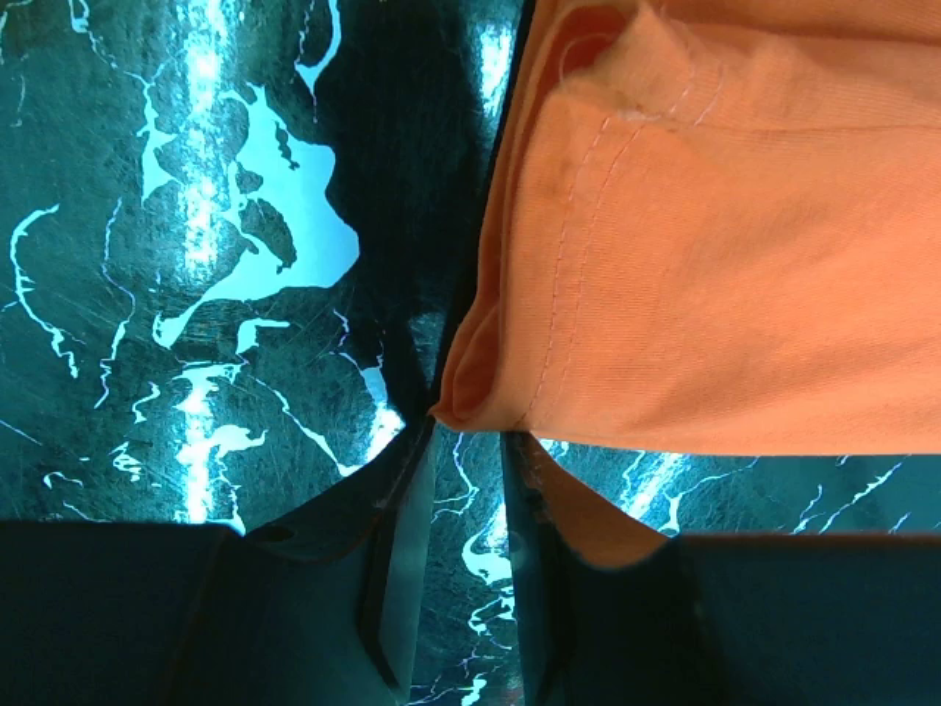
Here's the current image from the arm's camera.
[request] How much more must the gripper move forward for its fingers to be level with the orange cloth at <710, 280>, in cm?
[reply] 1.8 cm in the pointing direction.
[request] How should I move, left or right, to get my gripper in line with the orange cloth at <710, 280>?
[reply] My answer: right.
